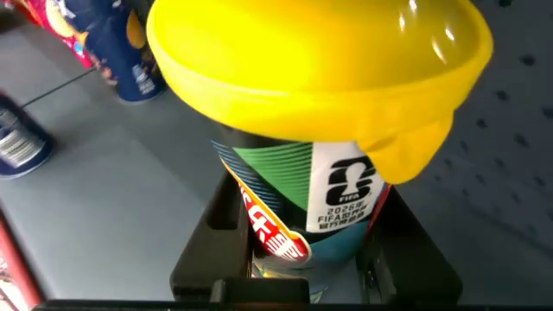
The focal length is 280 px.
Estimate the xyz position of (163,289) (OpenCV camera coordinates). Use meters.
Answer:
(-0.087, 0.103, 0.218)

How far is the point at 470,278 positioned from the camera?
217 mm

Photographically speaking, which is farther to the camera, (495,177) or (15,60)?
(15,60)

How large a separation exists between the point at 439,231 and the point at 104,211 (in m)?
0.297

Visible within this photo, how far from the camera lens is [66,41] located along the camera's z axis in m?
0.415

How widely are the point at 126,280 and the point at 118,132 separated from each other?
17.3 cm

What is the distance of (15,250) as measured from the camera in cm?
25.1

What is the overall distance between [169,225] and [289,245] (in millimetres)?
203

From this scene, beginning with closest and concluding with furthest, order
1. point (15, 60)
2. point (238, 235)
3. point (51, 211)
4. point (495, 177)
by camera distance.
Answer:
point (238, 235) < point (495, 177) < point (51, 211) < point (15, 60)

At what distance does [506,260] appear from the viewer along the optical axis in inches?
8.76

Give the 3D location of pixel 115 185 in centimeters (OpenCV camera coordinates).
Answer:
(-15.9, 2.9, 28.1)

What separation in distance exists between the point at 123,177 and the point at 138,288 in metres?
0.116

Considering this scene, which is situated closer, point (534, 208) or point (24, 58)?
point (534, 208)

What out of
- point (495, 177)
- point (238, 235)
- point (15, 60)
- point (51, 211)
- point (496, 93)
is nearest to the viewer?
point (238, 235)

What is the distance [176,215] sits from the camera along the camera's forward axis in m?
0.257

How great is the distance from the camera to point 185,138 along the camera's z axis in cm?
31.5

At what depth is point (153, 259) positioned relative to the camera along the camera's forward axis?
23.3cm

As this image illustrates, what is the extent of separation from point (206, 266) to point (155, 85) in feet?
1.083

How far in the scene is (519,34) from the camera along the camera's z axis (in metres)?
0.163

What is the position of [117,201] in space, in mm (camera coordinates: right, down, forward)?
(-150, 44, 269)

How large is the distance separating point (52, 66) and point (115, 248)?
0.347m

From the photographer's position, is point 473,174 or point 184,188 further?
point 184,188

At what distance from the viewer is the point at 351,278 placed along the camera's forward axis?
0.217 m
